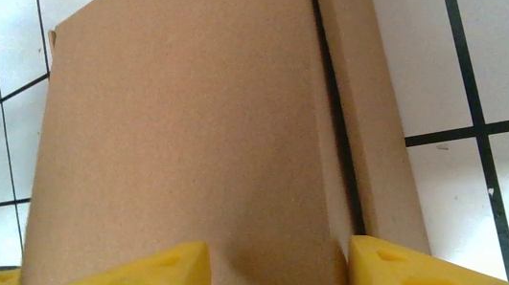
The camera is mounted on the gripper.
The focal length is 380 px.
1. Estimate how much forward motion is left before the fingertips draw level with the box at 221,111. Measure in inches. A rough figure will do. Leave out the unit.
1
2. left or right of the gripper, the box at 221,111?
left
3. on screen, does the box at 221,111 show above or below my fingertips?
above
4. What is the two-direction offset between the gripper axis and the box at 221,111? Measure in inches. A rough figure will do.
left by 1, up by 1
